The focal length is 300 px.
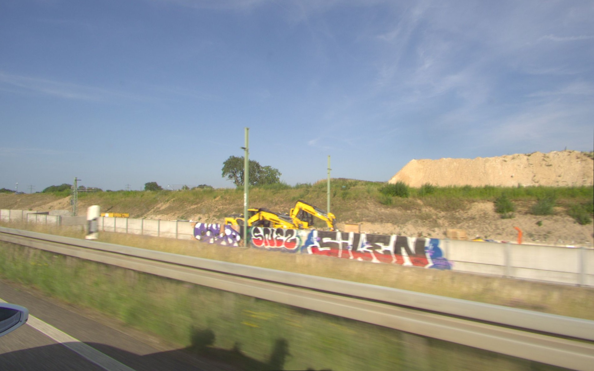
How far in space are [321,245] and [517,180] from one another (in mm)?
48016

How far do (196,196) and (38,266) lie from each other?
6058 centimetres

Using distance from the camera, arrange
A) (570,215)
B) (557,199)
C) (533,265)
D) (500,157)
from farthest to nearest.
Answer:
(500,157), (557,199), (570,215), (533,265)

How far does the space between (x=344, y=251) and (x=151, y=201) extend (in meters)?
63.1

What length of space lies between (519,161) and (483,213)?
23.1 m

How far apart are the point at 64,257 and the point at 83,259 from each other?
96cm

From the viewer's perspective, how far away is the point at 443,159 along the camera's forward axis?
61.0 metres

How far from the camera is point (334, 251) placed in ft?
59.4

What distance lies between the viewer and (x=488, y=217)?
38293 mm

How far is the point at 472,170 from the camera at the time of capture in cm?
5579

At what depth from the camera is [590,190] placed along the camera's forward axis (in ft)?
121

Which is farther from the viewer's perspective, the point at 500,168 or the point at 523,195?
the point at 500,168

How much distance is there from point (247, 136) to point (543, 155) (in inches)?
2231

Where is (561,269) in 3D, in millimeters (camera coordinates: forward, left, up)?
(12690, -11039, -3133)

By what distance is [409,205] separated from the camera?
44.0 m

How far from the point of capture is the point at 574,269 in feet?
40.9

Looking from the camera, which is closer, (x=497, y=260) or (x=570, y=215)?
(x=497, y=260)

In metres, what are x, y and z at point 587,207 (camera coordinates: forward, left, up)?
(34.34, -32.78, -1.83)

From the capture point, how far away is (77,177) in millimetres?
63372

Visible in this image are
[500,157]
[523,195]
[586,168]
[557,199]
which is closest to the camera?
[557,199]

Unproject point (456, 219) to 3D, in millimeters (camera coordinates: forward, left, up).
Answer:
(39318, -20537, -3473)

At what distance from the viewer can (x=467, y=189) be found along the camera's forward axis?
4417cm

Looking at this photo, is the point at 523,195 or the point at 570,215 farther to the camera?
the point at 523,195
